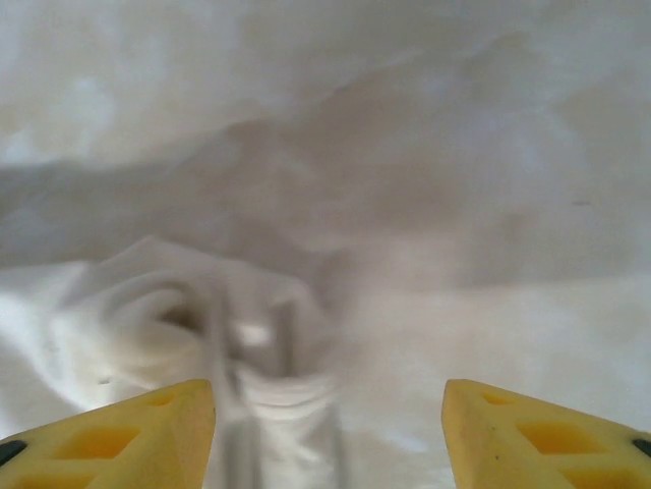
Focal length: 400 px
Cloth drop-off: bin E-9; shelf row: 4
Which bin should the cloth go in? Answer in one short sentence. The cloth should go in bin E-9.
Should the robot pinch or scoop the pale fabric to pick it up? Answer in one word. Pinch
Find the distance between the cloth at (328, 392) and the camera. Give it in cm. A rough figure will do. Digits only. 13
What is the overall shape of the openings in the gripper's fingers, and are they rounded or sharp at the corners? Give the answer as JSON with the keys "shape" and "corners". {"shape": "four-sided", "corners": "rounded"}
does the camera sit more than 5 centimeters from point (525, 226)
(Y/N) Y
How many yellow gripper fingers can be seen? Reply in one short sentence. Two yellow gripper fingers can be seen.
